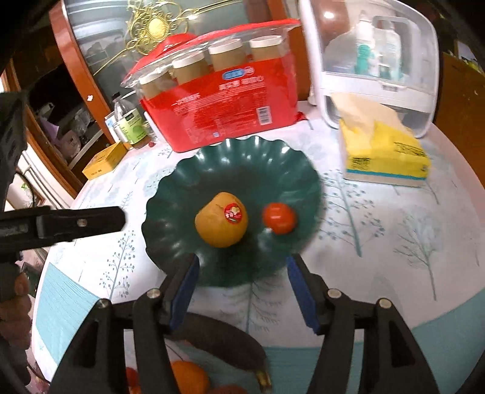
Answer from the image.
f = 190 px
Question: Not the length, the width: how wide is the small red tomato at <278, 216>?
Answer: 1.4 in

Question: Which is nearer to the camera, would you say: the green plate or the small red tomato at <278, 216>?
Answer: the small red tomato

